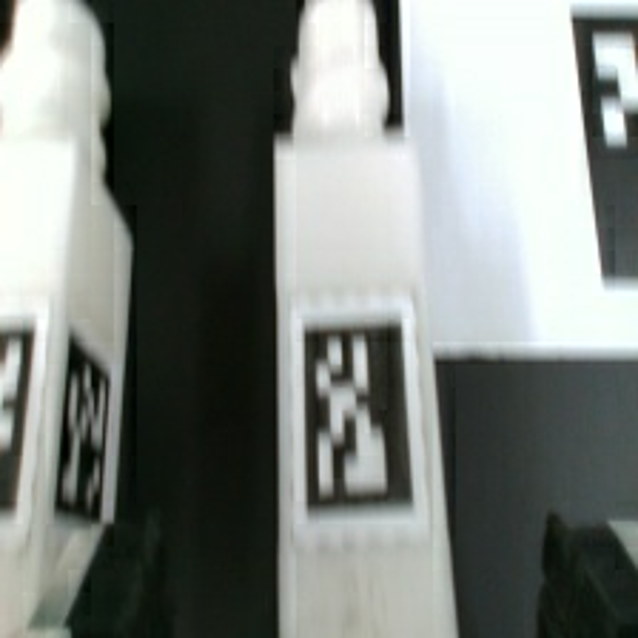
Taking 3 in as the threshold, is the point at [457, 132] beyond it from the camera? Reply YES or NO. YES
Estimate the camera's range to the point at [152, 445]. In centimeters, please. About 11.1 cm
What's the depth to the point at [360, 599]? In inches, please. About 3.0 in
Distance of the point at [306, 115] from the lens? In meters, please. About 0.106 m
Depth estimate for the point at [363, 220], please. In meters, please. About 0.092 m
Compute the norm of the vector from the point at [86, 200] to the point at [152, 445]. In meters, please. About 0.036 m
